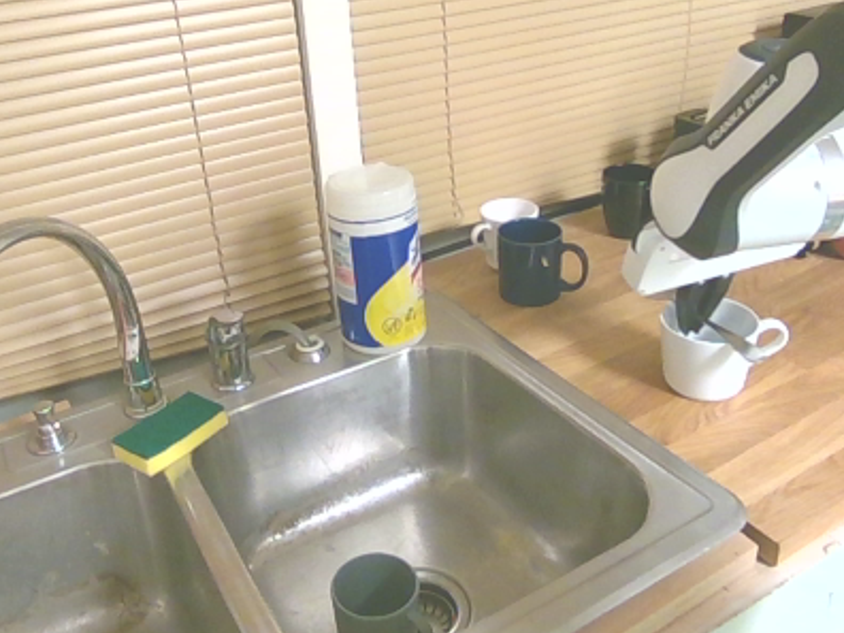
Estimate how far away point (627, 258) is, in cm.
83.7
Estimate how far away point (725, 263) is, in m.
0.85
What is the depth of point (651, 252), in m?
0.81
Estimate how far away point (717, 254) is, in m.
0.66
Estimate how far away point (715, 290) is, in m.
0.89
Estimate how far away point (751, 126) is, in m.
0.59
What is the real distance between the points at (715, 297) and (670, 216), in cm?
26.7
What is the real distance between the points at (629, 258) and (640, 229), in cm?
4.3
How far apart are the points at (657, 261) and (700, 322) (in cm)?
15.3
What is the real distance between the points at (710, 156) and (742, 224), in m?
0.06
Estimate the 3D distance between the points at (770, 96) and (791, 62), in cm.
2.7
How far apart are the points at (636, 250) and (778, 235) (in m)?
0.17
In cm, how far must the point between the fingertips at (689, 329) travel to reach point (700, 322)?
1.8
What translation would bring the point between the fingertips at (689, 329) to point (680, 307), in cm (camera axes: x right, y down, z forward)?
-1.7, -2.6, -2.4
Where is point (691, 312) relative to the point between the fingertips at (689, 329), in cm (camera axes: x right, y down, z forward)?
-1.1, -2.3, -3.9
